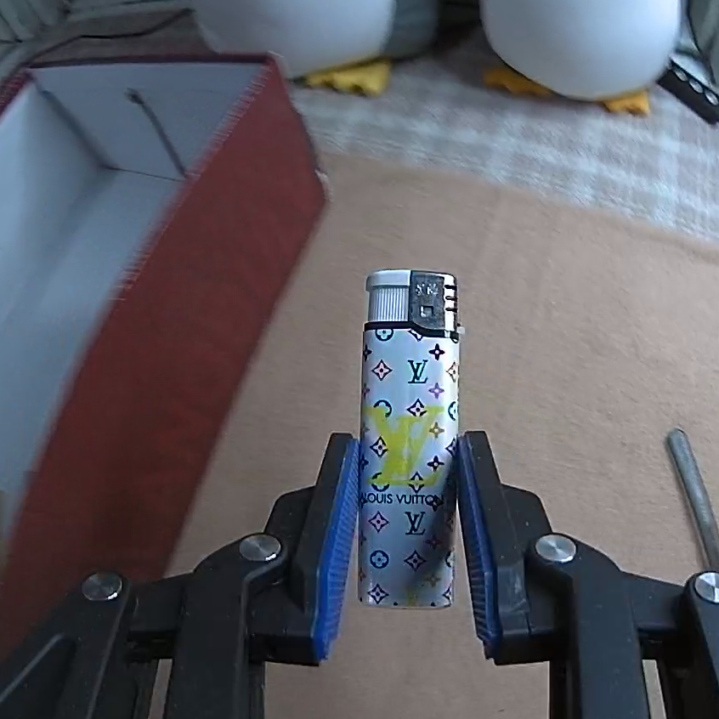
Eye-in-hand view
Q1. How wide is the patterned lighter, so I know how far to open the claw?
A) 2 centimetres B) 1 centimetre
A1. A)

